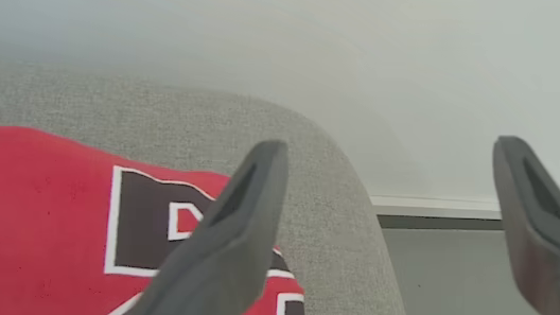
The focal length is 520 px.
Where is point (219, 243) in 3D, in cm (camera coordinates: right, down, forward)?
(-0.9, 1.4, 8.8)

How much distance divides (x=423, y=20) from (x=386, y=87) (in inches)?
3.04

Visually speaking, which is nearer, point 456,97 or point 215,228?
point 215,228

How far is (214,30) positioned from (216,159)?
0.522 feet

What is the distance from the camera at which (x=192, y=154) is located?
314 mm

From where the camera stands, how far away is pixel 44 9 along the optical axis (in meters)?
0.421

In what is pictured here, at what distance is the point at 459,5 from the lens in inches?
16.28

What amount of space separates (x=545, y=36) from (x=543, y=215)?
42.2 centimetres

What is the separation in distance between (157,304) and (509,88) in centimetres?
47.3

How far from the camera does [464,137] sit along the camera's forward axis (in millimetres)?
531

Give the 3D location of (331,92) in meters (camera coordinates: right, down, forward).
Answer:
(0.047, -0.060, 0.485)

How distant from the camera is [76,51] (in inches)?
17.64

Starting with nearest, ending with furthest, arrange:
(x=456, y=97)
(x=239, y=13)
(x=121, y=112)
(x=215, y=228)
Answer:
(x=215, y=228)
(x=121, y=112)
(x=239, y=13)
(x=456, y=97)

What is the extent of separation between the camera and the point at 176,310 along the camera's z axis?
78mm

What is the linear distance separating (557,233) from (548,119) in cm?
50.2

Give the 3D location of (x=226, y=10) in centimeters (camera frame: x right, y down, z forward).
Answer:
(-4.0, -11.5, 42.5)

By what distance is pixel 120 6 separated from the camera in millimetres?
421

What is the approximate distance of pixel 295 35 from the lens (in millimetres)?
440

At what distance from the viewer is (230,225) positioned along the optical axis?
92 millimetres

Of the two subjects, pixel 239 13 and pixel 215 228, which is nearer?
pixel 215 228

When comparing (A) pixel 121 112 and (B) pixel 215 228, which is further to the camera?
(A) pixel 121 112

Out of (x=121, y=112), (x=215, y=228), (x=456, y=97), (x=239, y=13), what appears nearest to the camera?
(x=215, y=228)
